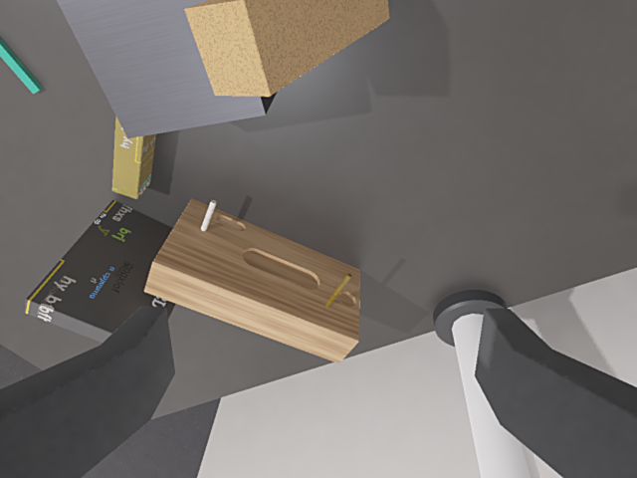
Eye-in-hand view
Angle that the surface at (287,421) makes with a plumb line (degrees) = 0
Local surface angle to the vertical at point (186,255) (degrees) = 0
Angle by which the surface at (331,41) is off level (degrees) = 62
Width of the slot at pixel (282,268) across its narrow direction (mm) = 27
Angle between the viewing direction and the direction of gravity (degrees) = 39
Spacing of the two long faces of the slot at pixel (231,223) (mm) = 14
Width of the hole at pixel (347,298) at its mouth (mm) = 20
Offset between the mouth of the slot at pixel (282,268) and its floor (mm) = 4
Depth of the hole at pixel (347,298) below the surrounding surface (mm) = 5
